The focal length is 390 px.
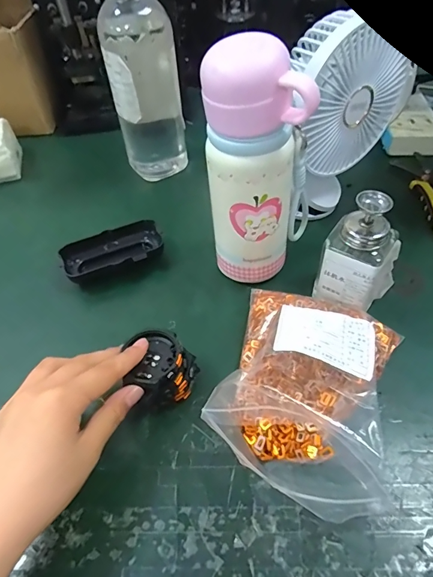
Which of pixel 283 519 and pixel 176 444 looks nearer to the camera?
pixel 283 519

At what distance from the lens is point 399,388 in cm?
33.3

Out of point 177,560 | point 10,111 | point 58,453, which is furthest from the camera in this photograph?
point 10,111

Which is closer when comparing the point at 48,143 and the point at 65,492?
the point at 65,492

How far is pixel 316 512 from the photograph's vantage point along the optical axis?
257 mm

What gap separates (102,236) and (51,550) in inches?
11.57

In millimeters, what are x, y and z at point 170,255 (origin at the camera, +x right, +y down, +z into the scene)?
(-53, -38, 450)

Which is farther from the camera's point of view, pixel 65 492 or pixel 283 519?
pixel 283 519

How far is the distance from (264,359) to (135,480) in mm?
140

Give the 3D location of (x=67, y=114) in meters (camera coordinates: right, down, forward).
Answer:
(-0.236, -0.275, 0.618)

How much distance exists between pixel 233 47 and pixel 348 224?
0.534ft

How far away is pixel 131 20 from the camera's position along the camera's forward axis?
1.374 feet

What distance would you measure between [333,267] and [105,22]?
35.2 cm

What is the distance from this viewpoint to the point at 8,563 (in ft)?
0.698

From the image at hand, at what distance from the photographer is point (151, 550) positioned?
10.51 inches

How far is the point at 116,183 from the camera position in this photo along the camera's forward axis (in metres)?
0.542

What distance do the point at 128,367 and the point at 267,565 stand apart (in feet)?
0.535

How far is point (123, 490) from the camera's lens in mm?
292

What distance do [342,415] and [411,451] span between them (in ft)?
0.186

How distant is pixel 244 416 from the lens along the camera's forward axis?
31.2cm

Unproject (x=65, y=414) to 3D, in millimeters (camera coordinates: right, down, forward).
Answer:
(-96, 80, 247)

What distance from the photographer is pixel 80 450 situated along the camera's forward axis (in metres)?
0.249

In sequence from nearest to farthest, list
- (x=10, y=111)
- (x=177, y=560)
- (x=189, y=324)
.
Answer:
(x=177, y=560), (x=189, y=324), (x=10, y=111)
